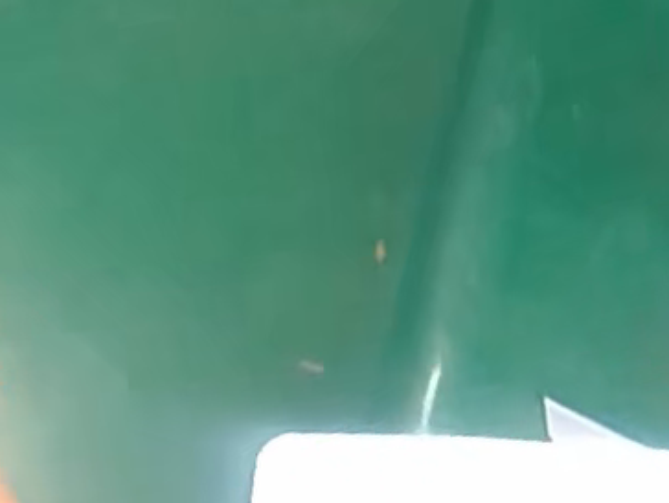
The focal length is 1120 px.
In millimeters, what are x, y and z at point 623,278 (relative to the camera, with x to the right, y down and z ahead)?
(136, 13, 520)

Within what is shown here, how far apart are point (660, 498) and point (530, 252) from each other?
0.22 meters

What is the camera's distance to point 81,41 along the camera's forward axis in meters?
1.58

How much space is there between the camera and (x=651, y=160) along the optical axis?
1.795ft

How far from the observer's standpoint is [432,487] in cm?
32.5

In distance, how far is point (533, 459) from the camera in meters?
0.33

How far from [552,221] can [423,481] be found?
24.1 centimetres

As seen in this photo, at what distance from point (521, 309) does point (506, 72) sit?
0.13 m

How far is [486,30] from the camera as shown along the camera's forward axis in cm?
59.5

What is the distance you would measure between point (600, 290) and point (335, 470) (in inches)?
9.11

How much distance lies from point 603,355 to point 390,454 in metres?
0.21

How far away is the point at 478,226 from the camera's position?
54.5 centimetres

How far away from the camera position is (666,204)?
0.53m

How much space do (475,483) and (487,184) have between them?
0.25 metres

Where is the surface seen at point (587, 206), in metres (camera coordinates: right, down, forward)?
(0.123, -0.022, 0.538)

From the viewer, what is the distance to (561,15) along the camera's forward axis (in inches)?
23.37

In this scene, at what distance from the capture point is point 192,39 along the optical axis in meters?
1.58

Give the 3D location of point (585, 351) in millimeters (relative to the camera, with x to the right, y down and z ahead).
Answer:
(117, 47, 519)
